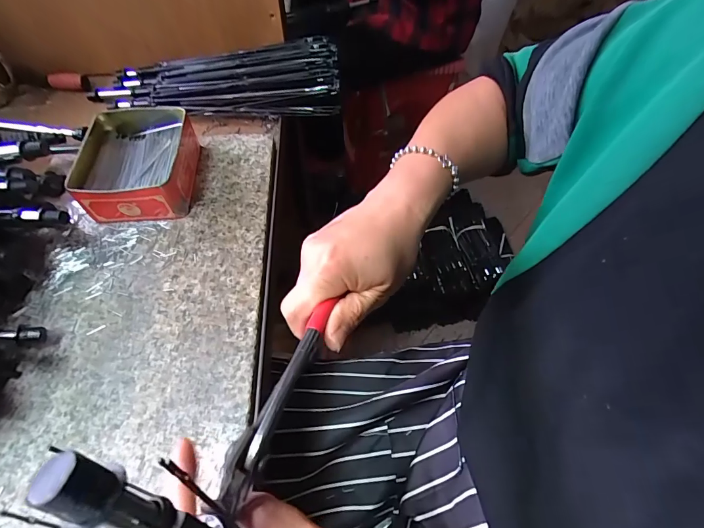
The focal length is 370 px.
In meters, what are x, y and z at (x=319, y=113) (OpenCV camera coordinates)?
(-0.042, -0.193, 0.477)

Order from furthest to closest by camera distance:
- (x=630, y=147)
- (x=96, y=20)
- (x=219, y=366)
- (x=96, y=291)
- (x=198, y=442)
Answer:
(x=96, y=20), (x=96, y=291), (x=219, y=366), (x=198, y=442), (x=630, y=147)

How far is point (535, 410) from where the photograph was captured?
0.246 metres

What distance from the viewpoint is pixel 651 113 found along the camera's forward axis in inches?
8.33

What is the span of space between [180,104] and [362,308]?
0.420 meters

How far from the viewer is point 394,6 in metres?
0.817

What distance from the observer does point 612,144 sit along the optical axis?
0.774ft

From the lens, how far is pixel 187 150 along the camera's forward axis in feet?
1.336

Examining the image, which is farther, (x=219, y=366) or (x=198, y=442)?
(x=219, y=366)

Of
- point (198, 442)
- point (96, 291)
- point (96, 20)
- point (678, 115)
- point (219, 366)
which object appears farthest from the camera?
point (96, 20)

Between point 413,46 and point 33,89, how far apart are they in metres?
0.787

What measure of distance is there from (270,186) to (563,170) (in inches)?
11.16

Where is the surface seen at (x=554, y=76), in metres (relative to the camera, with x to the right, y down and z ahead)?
(0.152, -0.141, 0.279)

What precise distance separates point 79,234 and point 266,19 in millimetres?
370

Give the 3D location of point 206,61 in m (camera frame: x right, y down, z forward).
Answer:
(-0.198, -0.275, 0.505)

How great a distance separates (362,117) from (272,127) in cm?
70.6

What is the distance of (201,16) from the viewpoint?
50.8 cm

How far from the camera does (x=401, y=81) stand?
1.044 meters

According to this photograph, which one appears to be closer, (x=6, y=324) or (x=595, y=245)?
(x=595, y=245)

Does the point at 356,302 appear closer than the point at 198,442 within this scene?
Yes

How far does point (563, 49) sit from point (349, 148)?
1036 mm

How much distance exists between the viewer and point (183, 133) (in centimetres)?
40.6

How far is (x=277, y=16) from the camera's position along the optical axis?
504 millimetres
